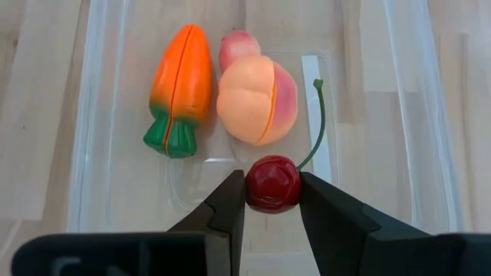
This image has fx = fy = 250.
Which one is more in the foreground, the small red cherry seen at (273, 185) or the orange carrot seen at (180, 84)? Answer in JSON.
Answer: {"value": "small red cherry"}
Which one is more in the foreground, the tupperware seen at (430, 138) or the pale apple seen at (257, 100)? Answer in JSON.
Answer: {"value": "pale apple"}
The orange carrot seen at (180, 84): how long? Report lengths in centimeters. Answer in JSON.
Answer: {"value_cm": 9.1}
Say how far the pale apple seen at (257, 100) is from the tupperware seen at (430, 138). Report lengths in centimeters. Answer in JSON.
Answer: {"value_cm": 13.6}
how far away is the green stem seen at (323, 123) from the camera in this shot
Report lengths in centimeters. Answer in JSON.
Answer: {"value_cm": 18.2}
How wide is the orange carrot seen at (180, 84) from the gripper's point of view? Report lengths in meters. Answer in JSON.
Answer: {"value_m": 0.038}
